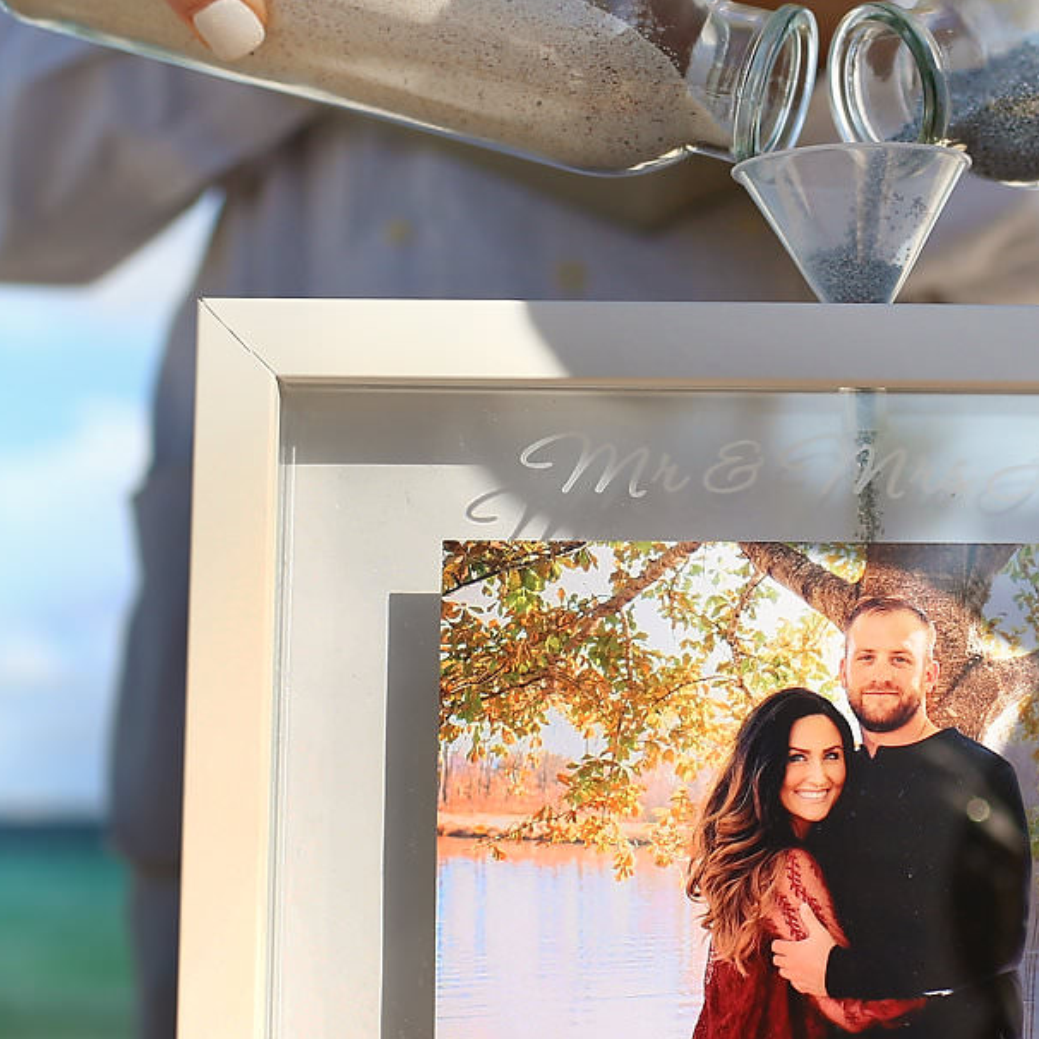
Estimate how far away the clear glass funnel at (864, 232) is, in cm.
63.0
